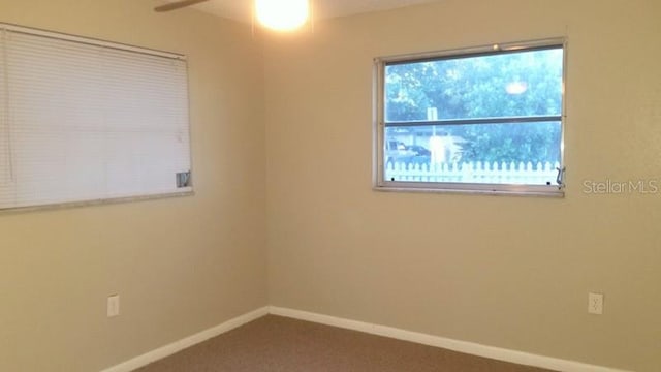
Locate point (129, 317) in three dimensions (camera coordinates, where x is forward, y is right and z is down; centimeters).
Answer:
(318, -120, 78)

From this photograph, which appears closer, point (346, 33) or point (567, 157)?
point (567, 157)

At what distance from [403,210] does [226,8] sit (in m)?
1.79

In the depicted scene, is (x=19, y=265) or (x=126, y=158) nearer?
(x=19, y=265)

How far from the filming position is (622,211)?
9.62ft

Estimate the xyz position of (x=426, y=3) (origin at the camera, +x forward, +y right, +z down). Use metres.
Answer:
(3.42, 0.61, -1.17)

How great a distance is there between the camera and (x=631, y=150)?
9.47 ft

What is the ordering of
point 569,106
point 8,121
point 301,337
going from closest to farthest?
point 8,121 → point 569,106 → point 301,337

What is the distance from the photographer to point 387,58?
3.60 meters

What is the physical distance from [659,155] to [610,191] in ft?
0.98

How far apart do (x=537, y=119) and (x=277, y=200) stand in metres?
1.98

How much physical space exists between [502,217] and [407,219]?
63 cm

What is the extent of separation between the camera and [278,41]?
4051 millimetres

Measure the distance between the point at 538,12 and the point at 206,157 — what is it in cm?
227

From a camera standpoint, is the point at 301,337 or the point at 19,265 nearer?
the point at 19,265

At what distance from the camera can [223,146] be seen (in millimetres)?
3795

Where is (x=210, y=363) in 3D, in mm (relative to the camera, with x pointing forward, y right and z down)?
(3312, -746, 1098)

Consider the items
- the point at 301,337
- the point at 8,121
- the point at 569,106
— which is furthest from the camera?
the point at 301,337

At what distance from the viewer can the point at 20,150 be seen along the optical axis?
8.57ft

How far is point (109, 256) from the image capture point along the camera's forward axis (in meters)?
3.06

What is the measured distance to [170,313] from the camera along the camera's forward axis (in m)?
3.45

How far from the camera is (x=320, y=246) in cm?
398

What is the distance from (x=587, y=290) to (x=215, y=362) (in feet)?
7.40
